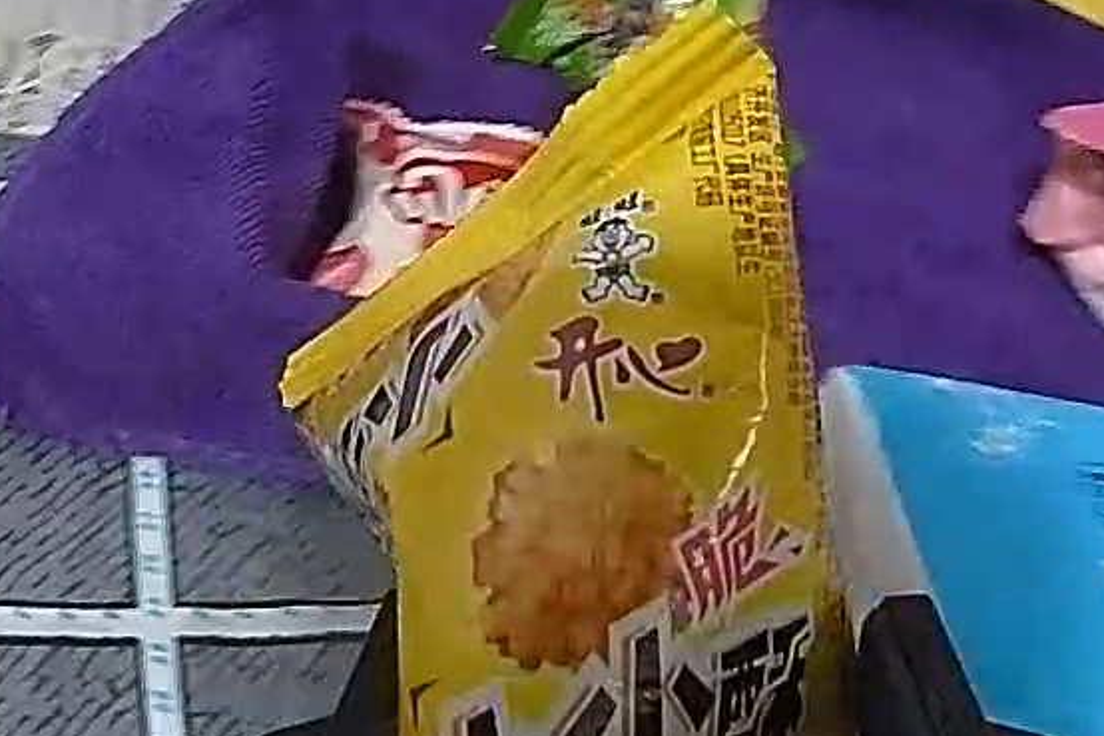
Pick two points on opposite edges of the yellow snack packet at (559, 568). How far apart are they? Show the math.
Actual span ≈ 3.6 cm
Edges: (399, 589), (826, 534)
Span in pixels = √((826 - 399)² + (589 - 534)²) = 431 px
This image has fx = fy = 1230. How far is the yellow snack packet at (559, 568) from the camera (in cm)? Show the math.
Distance = focal length × actual span / span in pixels = 1230 × 3.6 / 431 = 10.3 cm
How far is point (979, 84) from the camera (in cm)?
40.2
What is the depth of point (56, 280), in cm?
17.6
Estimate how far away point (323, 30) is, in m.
0.22
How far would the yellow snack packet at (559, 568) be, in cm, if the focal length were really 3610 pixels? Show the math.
Distance = focal length × actual span / span in pixels = 3610 × 3.6 / 431 = 30.2 cm
